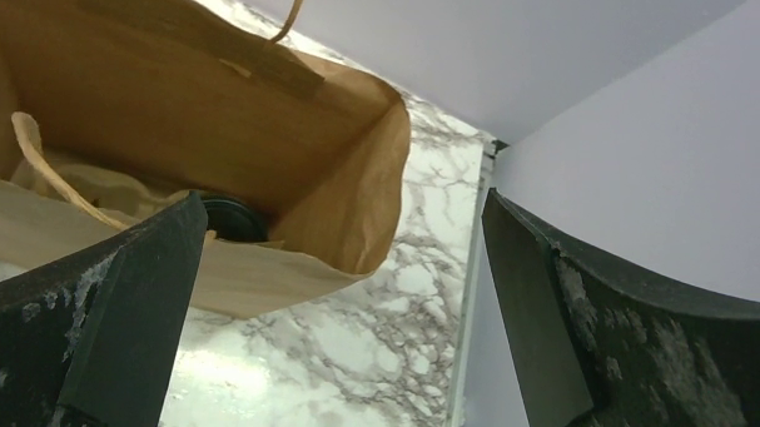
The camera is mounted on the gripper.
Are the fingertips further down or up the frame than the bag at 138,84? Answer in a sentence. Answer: In the frame, the fingertips appear further down.
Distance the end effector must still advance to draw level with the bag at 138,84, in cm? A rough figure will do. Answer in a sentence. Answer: The gripper's remaining advance to be level with the bag at 138,84 is 18 centimeters.
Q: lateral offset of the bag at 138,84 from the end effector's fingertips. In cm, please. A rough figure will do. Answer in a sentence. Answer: To be in line with the bag at 138,84, the fingertips should slide 16 centimeters to the left.
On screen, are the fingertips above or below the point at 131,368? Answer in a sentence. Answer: The fingertips appear above the point at 131,368 in the picture.
